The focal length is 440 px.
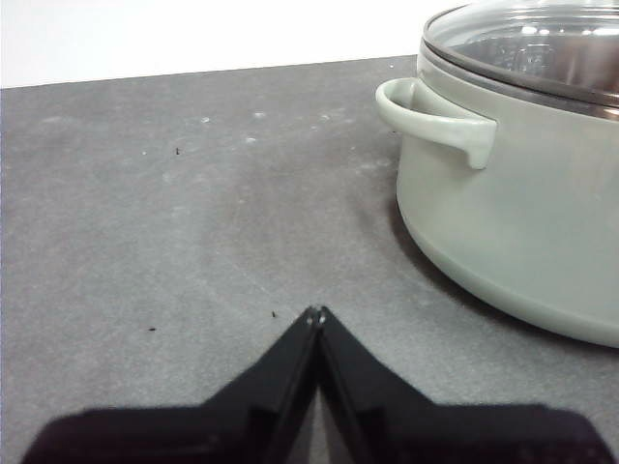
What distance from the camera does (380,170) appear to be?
0.418 meters

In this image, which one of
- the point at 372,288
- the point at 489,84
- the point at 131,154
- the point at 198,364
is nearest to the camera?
the point at 489,84

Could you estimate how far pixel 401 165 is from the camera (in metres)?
0.296

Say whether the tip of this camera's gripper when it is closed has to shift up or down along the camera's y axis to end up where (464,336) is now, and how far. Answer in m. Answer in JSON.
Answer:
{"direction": "down", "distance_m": 0.034}

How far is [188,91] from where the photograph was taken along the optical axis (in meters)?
0.615

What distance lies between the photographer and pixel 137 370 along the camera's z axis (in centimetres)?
24.1

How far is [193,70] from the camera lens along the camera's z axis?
68.9 cm

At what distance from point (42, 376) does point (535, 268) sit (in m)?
0.264

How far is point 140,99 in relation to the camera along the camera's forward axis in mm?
594

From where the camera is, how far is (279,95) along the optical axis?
1.948 feet

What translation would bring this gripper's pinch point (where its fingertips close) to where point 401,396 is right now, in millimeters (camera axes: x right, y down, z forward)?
(16, 3, -52)

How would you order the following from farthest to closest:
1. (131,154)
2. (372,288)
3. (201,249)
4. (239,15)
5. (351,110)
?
(239,15) > (351,110) > (131,154) > (201,249) > (372,288)

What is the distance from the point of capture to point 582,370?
0.771ft

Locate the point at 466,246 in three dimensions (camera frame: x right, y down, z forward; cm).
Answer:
(8.2, 0.7, 24.0)

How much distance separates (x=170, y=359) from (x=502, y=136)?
8.14 inches

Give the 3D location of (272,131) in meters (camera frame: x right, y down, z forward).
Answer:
(-0.050, -0.114, 0.495)

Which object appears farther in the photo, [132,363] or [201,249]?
[201,249]

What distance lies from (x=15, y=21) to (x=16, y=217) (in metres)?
0.414

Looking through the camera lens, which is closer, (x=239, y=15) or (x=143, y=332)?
(x=143, y=332)

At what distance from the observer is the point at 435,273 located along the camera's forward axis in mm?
299

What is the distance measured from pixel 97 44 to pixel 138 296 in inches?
20.49

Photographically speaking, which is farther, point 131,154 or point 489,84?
point 131,154

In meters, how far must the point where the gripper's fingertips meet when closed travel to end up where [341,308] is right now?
0.145

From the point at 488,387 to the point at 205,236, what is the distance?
220 millimetres

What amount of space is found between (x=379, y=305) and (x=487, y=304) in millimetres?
67

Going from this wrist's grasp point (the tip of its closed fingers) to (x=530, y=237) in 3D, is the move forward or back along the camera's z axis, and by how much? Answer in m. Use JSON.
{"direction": "forward", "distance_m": 0.078}

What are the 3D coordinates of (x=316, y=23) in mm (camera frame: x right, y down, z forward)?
(0, -322, 680)
